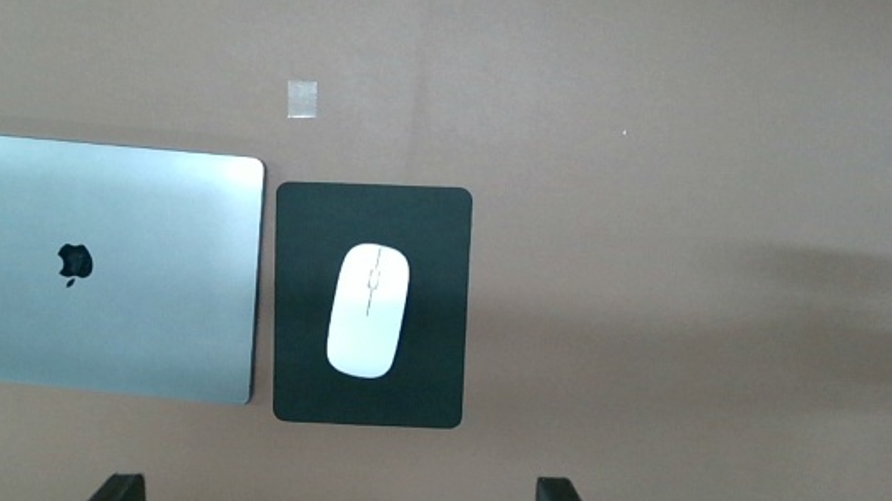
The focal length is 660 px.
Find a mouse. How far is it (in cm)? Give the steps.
Position in the image: (372, 282)
Edges: (356, 377), (378, 246)
Size in pixels = √((378 − 356)² + (377 − 246)²) = 133 px
True size ≈ 11.3 cm
Distance from the camera = focal length × true size / size in pixels = 660 × 11.3 / 133 = 56.1 cm
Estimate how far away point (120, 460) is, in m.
0.581
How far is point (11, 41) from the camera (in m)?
0.545
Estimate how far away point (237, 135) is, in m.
0.548
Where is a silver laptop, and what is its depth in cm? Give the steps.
Position in the image: (69, 264)
Edges: (68, 385), (88, 144)
Size in pixels = √((88 − 68)² + (385 − 144)²) = 242 px
True size ≈ 20.9 cm
Distance from the camera = focal length × true size / size in pixels = 660 × 20.9 / 242 = 57.0 cm
